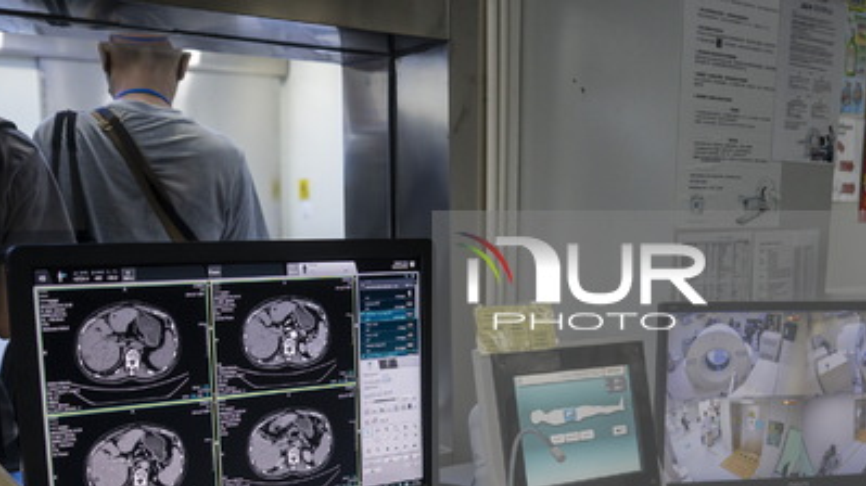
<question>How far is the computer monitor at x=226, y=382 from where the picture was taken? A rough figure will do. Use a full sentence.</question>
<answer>Measured from the camera, the computer monitor at x=226, y=382 is 171 centimeters away.</answer>
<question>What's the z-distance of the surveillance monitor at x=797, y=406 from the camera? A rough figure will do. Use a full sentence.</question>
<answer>The range from the camera to the surveillance monitor at x=797, y=406 is 210 centimeters.</answer>
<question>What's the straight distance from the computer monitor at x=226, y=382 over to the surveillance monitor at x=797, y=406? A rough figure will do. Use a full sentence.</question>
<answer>The computer monitor at x=226, y=382 and the surveillance monitor at x=797, y=406 sit about 86 centimeters from each other.</answer>
